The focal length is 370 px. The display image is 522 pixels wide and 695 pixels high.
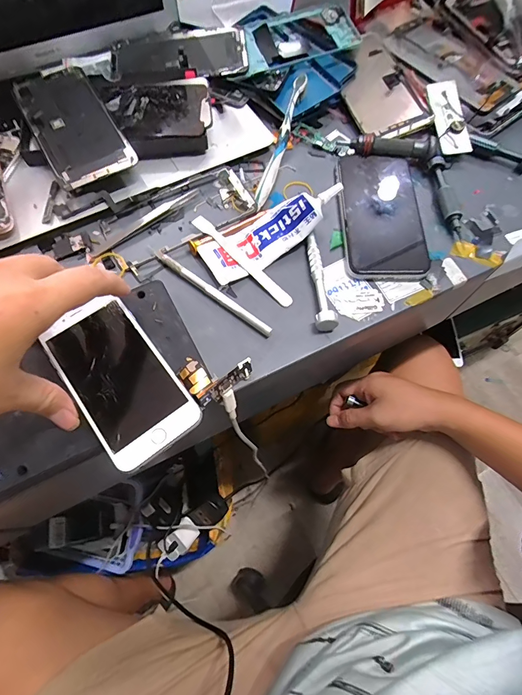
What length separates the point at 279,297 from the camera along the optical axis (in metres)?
0.321

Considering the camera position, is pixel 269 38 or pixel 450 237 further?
pixel 269 38

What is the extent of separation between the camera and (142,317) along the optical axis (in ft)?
0.959

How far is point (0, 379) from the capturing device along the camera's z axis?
187 mm

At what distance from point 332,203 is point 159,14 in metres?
0.332

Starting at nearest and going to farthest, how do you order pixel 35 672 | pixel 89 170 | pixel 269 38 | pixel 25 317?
pixel 25 317
pixel 89 170
pixel 35 672
pixel 269 38

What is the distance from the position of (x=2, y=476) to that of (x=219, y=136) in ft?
1.186

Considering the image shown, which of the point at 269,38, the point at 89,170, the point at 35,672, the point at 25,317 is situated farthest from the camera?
the point at 269,38

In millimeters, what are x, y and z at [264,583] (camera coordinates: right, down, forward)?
(7, 547, 850)

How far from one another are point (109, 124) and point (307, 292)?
25.7 cm

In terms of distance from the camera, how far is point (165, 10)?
440 mm

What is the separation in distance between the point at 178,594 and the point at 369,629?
0.632m

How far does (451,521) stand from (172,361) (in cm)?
38.2

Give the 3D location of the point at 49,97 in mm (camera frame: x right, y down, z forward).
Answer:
(-211, -249, 366)

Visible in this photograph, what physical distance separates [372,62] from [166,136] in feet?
0.887

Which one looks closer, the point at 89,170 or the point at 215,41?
the point at 89,170

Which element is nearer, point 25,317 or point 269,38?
point 25,317

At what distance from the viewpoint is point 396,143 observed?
0.376 m

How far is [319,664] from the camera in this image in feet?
1.120

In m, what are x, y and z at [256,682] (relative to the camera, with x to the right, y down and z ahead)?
(-0.005, 0.364, 0.399)

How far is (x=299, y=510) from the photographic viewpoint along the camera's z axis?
0.922 metres

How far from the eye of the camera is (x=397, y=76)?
1.375ft

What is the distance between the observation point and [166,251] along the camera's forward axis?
334mm
